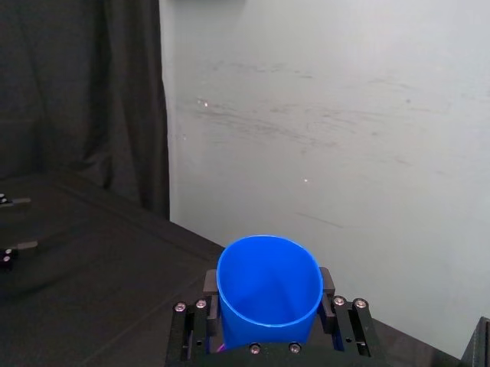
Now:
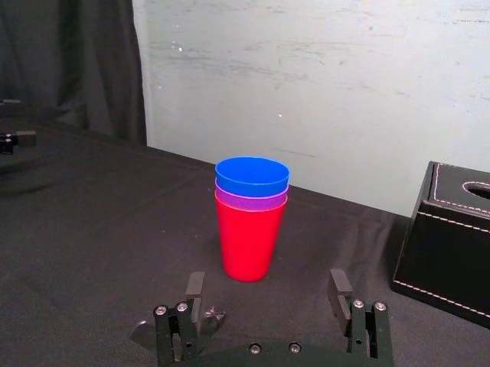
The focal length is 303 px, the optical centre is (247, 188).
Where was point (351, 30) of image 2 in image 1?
[386, 101]
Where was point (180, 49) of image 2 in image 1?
[206, 104]
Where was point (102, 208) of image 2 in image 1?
[103, 322]
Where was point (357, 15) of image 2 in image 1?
[394, 87]
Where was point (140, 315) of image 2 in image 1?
out of view
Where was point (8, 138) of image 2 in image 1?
[7, 255]
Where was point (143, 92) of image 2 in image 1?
[168, 142]
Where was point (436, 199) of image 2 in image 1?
out of view
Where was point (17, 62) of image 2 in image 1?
[48, 121]
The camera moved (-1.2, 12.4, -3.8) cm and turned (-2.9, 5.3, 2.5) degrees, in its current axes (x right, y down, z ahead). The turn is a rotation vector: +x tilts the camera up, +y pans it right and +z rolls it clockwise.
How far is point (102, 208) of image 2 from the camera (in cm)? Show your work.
In image 1: (103, 322)
Lens distortion: small
Without the rotation = (103, 322) rotated by (2.9, -5.3, -2.5) degrees = (77, 317)
Shift in y = 317 - 208 = 109 px
Pixels from centre = 317 - 188 = 129 px
Depth = (focal length · move down - pixels from centre · move ahead) / shift = (303 · 12.4 - 129 · (-3.8)) / 109 = (3757.2 - (-490.2)) / 109 = 4247.4 / 109 = 39.0 cm
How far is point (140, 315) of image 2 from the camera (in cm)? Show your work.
In image 1: out of view, so can't triangulate
Depth by eye ≈ 23.9 cm
